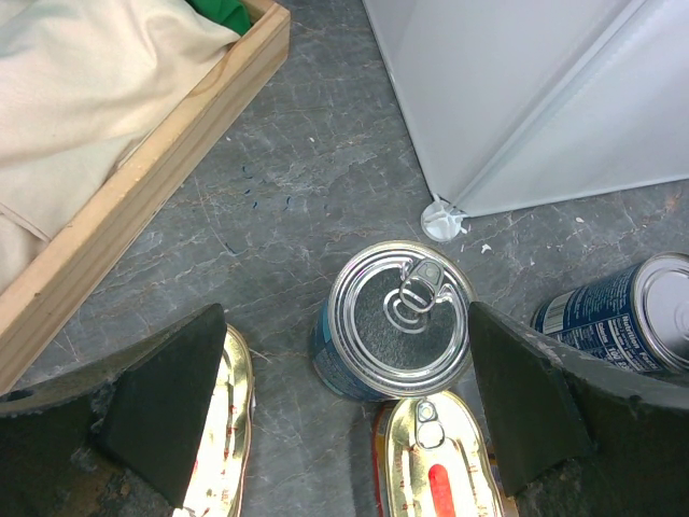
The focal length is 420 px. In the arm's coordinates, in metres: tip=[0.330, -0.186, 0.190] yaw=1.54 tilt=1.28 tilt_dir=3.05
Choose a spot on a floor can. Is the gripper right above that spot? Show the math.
Floor can: at (391, 336)
Where the gripper would land: (299, 374)
Gap right in the picture ≈ 0.039 m
Gap up in the picture ≈ 0.007 m
Picture right, in the arm's axes = (cos(yaw), sin(yaw)) = (cos(1.54), sin(1.54)) = (0.031, 1.000)
Picture up, in the arm's axes = (-sin(yaw), cos(yaw)) = (-1.000, 0.031)
Move = gap right * picture right + gap up * picture up = 0.039 * (0.031, 1.000) + 0.007 * (-1.000, 0.031) = (-0.006, 0.039) m
Target = tip + move = (0.330, -0.186) + (-0.006, 0.039) = (0.324, -0.147) m
Length of the move = sqrt((-0.006)^2 + 0.039^2) = 0.039 m
Lined up (within 0.02 m)? 0.039 >= 0.02, so no
